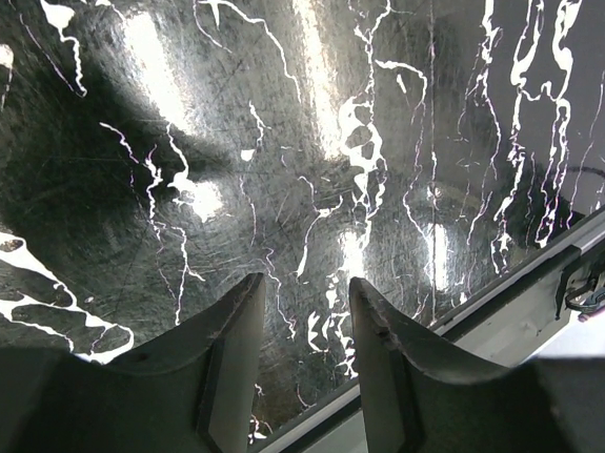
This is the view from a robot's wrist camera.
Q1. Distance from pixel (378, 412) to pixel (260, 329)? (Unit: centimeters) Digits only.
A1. 6.1

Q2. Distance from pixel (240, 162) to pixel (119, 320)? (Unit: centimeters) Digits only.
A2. 9.0

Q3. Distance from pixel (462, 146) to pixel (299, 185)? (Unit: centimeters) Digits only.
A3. 11.8

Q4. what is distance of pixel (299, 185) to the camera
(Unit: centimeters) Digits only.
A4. 20.6

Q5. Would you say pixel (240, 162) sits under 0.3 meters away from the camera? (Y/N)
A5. Y

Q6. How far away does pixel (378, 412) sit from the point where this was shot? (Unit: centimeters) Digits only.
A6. 8.7

